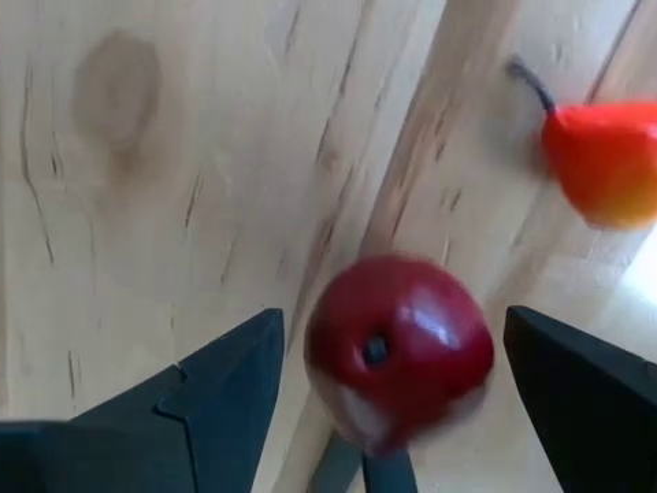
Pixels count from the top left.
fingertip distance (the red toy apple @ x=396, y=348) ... 1.6 cm
